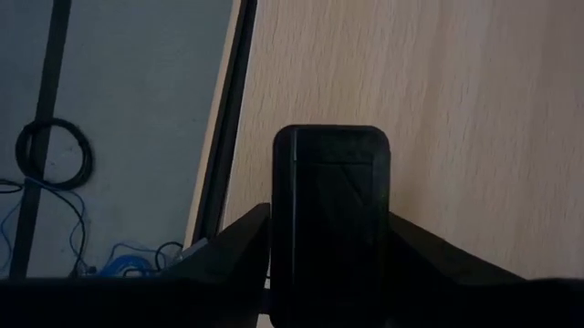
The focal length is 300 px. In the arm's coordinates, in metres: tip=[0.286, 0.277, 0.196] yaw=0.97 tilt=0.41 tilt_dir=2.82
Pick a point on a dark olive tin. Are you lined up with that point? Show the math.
Dark olive tin: at (333, 210)
Spot straight below the gripper: (321, 217)
Offset right in the picture ≈ 0.004 m
Offset up in the picture ≈ 0.006 m
Picture right, in the arm's axes = (cos(yaw), sin(yaw)) = (cos(0.97), sin(0.97)) = (0.565, 0.825)
Picture up, in the arm's axes = (-sin(yaw), cos(yaw)) = (-0.825, 0.565)
Move = offset right × picture right + offset up × picture up = 0.004 × (0.565, 0.825) + 0.006 × (-0.825, 0.565) = (-0.003, 0.007) m
New position = tip + move = (0.286, 0.277) + (-0.003, 0.007) = (0.283, 0.284) m
Length of the move = √((-0.003)² + 0.007²) = 0.008 m
Lined up (within 0.02 m)? 0.008 < 0.02, so yes
